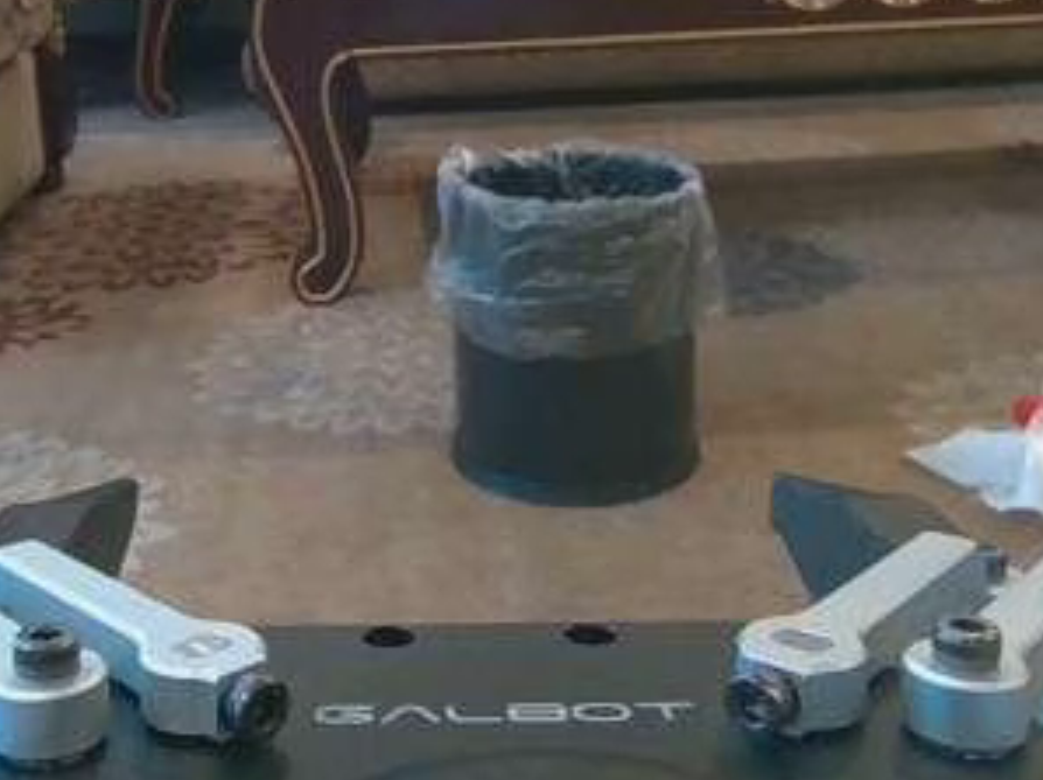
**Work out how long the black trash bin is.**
Somewhere around 12.7 in.

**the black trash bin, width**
Something like 7.9 in.

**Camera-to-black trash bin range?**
Roughly 44.3 in from the viewpoint.

